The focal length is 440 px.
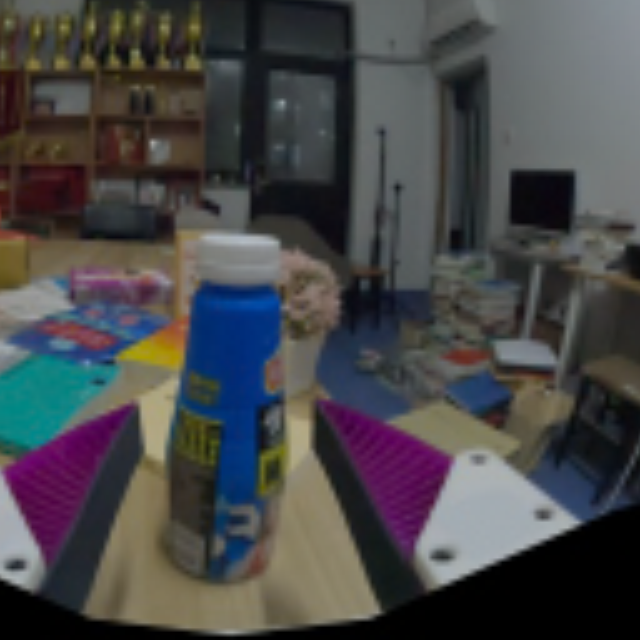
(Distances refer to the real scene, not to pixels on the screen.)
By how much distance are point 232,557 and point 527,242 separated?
8.981 ft

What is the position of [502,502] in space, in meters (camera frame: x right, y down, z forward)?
(0.043, 0.043, 0.086)

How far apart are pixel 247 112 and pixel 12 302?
3.067 meters

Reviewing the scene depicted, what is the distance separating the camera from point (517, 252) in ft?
7.656

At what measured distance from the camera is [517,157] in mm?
2629

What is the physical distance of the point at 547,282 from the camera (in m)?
2.516

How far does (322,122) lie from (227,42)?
104.7 cm

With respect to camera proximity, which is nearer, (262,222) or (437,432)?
(437,432)

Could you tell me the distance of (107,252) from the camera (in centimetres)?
127.5

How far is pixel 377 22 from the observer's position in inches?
127.29

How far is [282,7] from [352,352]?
284.2 centimetres

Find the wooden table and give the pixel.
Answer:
(232, 612)

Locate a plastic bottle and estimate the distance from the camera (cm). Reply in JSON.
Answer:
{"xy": [232, 422], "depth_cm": 19.5}

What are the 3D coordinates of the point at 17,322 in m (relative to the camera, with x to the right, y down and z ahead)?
(-0.429, 0.021, 0.522)

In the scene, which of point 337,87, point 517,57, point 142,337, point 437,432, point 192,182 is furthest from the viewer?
point 337,87

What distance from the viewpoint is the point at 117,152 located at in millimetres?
2628

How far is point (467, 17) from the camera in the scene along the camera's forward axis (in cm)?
251.4

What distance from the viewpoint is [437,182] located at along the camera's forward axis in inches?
150.63

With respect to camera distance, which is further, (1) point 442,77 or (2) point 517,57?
(1) point 442,77
